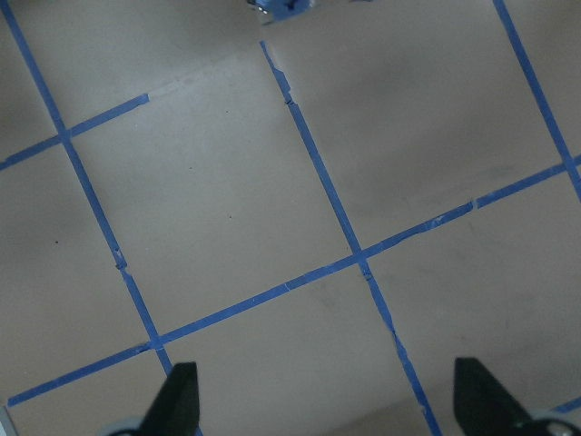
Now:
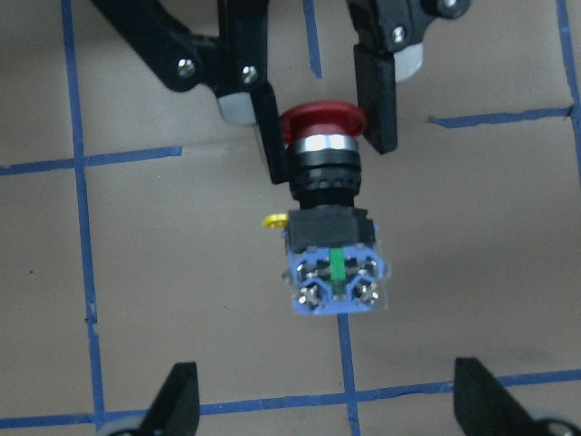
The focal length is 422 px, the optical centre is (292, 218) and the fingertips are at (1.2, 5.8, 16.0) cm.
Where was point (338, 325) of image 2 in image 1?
[330, 201]
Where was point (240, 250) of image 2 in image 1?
[227, 166]
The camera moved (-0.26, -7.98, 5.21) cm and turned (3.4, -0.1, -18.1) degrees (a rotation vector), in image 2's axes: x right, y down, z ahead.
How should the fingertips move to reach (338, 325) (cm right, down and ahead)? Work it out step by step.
Same point in image 1: (330, 201)
Lens distortion: small
Corrected for the turn = (330, 201) rotated by (-3.4, 0.1, 18.1) degrees = (330, 238)
Parallax in y = 238 - 325 = -87 px
Pixels from centre = 238 - 218 = 20 px
Depth = (focal length * move down - pixels from centre * move ahead) / parallax = (422 * (-7.98) - 20 * 5.21) / (-87) = (-3367.56 - 104.2) / (-87) = -3471.76 / (-87) = 39.9 cm
Right of the camera = (x - centre x) * depth / focal length = (338 - 292) * 39.9 / 422 = 4.3 cm
Down from the camera = (y - centre y) * depth / focal length = (325 - 218) * 39.9 / 422 = 10.1 cm
Offset = (right, down, depth) - fingertips = (4.3, 10.1, 39.9) - (1.2, 5.8, 16.0) = (3.1, 4.3, 23.9) cm
If I closed now, would that point be between the fingertips? no
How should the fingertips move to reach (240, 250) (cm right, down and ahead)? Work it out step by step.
Same point in image 1: (227, 166)
Lens distortion: small
Corrected for the turn = (227, 166) rotated by (-3.4, 0.1, 18.1) degrees = (244, 174)
Parallax in y = 174 - 250 = -76 px
Pixels from centre = 174 - 218 = -44 px
Depth = (focal length * move down - pixels from centre * move ahead) / parallax = (422 * (-7.98) - (-44) * 5.21) / (-76) = (-3367.56 - (-229.24)) / (-76) = -3138.32 / (-76) = 41.3 cm
Right of the camera = (x - centre x) * depth / focal length = (240 - 292) * 41.3 / 422 = -5.1 cm
Down from the camera = (y - centre y) * depth / focal length = (250 - 218) * 41.3 / 422 = 3.1 cm
Offset = (right, down, depth) - fingertips = (-5.1, 3.1, 41.3) - (1.2, 5.8, 16.0) = (-6.3, -2.7, 25.3) cm
If I closed now, would that point be between the fingertips? no
